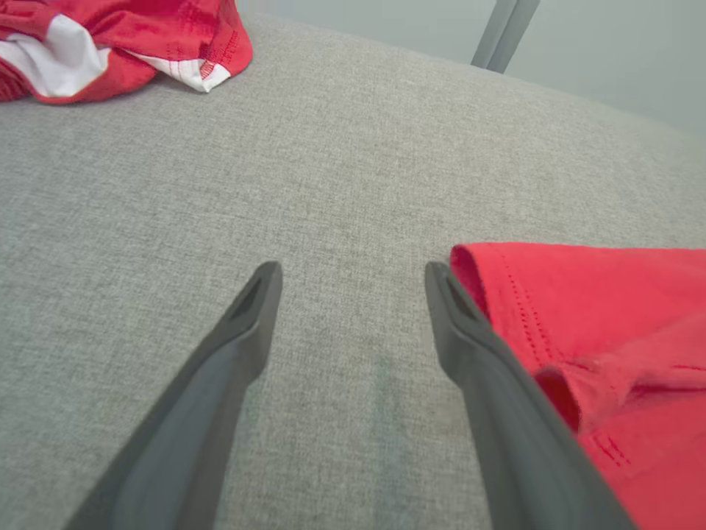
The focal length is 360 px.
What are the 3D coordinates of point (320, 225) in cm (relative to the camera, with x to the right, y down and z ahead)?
(-1.5, -1.8, 16.6)

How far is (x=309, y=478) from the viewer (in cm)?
11.3

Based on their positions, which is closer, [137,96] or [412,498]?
[412,498]

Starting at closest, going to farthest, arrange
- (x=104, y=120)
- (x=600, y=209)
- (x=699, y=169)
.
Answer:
(x=104, y=120), (x=600, y=209), (x=699, y=169)

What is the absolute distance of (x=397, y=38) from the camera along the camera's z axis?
1.994ft

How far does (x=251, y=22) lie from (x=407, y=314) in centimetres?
29.1

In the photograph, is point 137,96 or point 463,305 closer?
point 463,305

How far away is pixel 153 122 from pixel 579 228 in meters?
0.240

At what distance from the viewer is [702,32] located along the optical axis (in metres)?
0.564

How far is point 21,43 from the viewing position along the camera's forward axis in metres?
0.166

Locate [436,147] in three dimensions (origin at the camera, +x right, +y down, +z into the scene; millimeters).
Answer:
(51, -72, 220)

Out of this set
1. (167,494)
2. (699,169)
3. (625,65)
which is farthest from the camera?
(625,65)

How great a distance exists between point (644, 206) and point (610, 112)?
16.8 cm

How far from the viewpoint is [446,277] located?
0.098 meters

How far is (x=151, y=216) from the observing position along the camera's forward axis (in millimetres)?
151

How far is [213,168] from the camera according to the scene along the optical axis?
0.173 m

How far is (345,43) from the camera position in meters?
0.306

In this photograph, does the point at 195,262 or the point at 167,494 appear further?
the point at 195,262

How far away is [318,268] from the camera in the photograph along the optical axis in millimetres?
153

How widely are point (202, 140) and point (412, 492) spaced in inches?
7.19

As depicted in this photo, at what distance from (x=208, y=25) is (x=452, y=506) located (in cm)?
28.7

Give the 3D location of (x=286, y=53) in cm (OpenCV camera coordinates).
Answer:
(-5.1, -16.2, 26.6)

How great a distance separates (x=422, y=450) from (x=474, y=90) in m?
0.280
